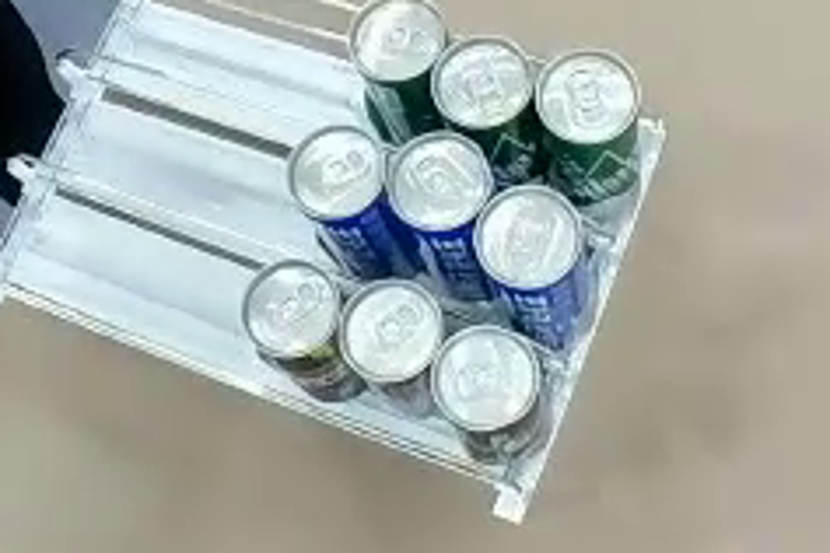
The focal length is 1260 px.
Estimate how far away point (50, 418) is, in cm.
76.0
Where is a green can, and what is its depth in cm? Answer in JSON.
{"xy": [590, 92], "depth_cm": 61.1}
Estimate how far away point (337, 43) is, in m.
0.806
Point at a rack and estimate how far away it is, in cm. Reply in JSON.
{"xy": [155, 204], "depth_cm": 79.0}
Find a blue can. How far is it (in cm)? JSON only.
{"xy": [334, 169], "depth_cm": 62.2}
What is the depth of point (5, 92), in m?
1.205
